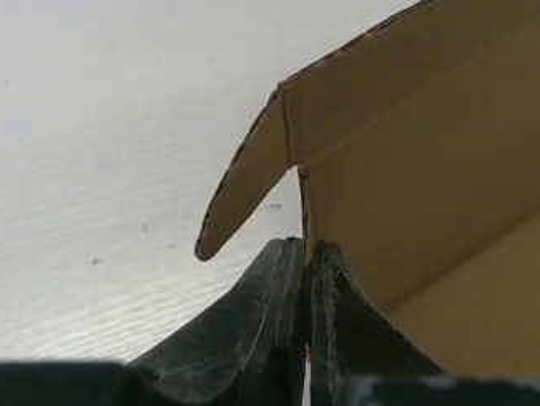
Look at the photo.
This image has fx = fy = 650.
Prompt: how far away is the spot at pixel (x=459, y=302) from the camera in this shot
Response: approx. 12.0 in

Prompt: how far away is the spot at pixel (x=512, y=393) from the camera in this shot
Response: approx. 1.3 in

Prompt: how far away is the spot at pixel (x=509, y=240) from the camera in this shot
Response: approx. 12.3 in

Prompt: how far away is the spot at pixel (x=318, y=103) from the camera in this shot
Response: approx. 5.4 in

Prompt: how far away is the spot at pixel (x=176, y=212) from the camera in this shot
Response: approx. 13.1 in

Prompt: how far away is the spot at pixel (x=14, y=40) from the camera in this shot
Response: approx. 14.1 in

